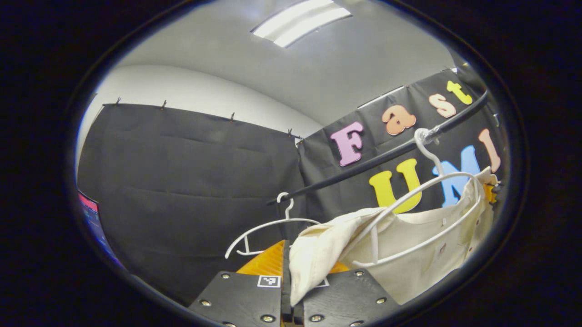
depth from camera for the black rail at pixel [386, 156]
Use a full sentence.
From where the picture was taken, the black rail at pixel [386, 156] is about 0.23 m away.
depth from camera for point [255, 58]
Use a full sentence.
From where the picture was taken, point [255, 58] is about 1.79 m away.
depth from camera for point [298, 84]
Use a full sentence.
From where the picture was taken, point [298, 84] is about 2.48 m away.
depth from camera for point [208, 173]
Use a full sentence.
From where the picture was taken, point [208, 173] is about 0.80 m away.
